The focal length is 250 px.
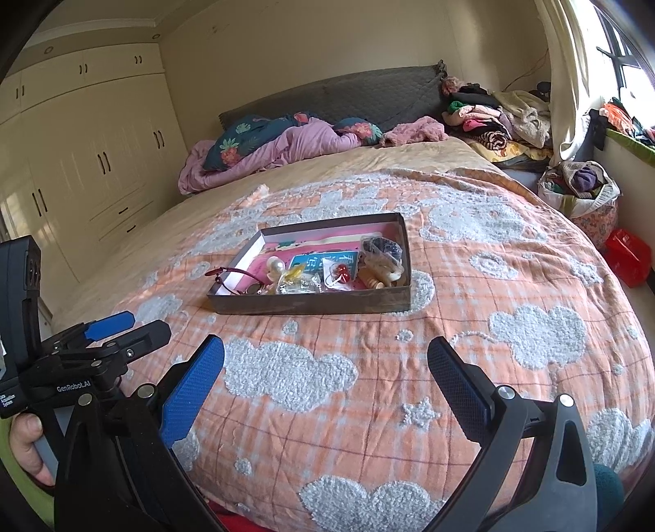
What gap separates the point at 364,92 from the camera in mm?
1690

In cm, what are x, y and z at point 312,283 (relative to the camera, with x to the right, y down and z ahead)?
(-1.7, 2.0, 34.5)

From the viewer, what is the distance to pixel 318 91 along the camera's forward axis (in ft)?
5.86

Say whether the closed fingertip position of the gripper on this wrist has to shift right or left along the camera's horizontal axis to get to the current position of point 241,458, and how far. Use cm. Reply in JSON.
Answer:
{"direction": "left", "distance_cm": 8.8}

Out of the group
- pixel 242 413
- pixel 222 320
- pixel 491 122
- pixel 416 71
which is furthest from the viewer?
pixel 416 71

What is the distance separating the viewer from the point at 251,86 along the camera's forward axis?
1962 millimetres

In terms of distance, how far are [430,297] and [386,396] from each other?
0.14 m

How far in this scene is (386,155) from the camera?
1123mm

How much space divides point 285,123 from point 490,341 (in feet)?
5.94

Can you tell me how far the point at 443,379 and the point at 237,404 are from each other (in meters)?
0.24

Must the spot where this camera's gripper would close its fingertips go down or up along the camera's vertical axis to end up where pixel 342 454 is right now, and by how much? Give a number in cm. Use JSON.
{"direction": "down", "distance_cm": 12.9}

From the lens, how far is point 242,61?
1809 mm

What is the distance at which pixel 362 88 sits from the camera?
5.505ft

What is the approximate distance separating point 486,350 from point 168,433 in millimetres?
276

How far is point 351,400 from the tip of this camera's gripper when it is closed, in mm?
138

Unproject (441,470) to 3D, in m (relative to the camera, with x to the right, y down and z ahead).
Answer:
(0.097, 0.170, 0.143)

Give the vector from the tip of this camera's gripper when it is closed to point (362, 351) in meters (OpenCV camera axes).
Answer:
(0.041, 0.057, 0.143)

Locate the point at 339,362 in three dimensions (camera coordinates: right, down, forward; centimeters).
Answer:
(1.6, 10.4, 26.8)

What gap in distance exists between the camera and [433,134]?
1.24 metres

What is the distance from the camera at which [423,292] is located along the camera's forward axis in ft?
1.03

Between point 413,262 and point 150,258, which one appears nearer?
point 413,262

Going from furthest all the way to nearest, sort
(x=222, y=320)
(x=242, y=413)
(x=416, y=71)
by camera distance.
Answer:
(x=416, y=71) > (x=222, y=320) > (x=242, y=413)

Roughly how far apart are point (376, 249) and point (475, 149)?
1.43 m

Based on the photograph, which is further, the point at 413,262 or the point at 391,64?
the point at 391,64

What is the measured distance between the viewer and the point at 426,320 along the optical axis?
274 mm

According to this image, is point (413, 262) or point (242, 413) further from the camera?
point (413, 262)

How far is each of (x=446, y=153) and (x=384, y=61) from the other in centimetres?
141.3
